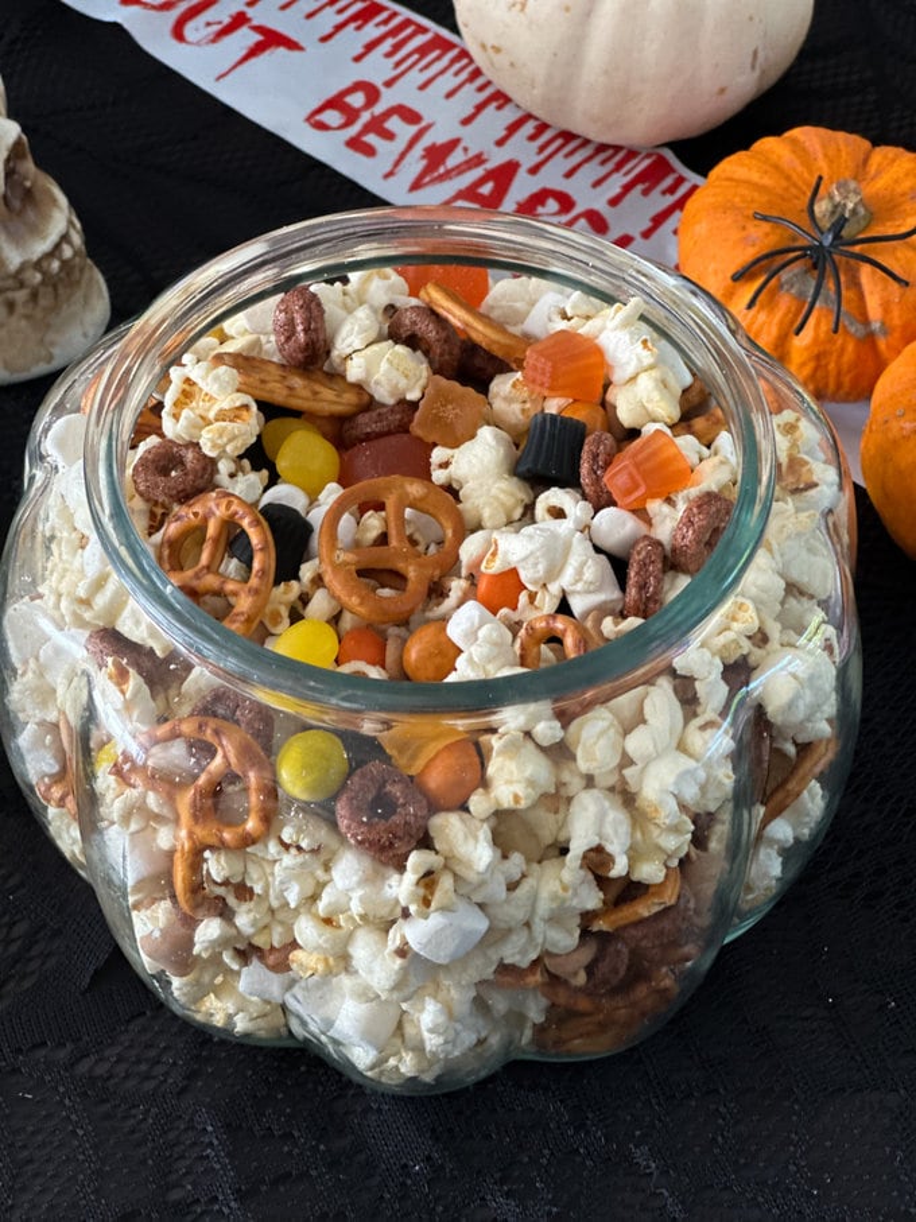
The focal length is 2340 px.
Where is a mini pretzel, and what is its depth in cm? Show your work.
Pixel: (204, 798)
Edge pixels: (201, 717), (209, 914)
Size in pixels = √((209 - 201)² + (914 - 717)²) = 197 px
Physical size ≈ 3.7 cm
Depth = focal length · physical size / size in pixels = 2340 · 3.7 / 197 = 43.9 cm
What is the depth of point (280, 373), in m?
0.48
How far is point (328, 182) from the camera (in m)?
0.67
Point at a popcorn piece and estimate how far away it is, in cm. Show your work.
Pixel: (482, 478)
Edge pixels: (461, 445), (509, 522)
Size in pixels = √((509 - 461)² + (522 - 445)²) = 91 px
Physical size ≈ 1.8 cm
Depth = focal length · physical size / size in pixels = 2340 · 1.8 / 91 = 46.3 cm
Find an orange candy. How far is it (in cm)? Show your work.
Pixel: (449, 278)
Edge pixels: (395, 270), (489, 286)
Size in pixels = √((489 - 395)² + (286 - 270)²) = 95 px
Physical size ≈ 2.1 cm
Depth = focal length · physical size / size in pixels = 2340 · 2.1 / 95 = 51.7 cm
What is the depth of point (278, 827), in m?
0.44
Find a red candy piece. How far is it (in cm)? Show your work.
Pixel: (385, 458)
Edge pixels: (341, 466), (431, 450)
Size in pixels = √((431 - 341)² + (466 - 450)²) = 91 px
Physical size ≈ 1.9 cm
Depth = focal length · physical size / size in pixels = 2340 · 1.9 / 91 = 48.9 cm
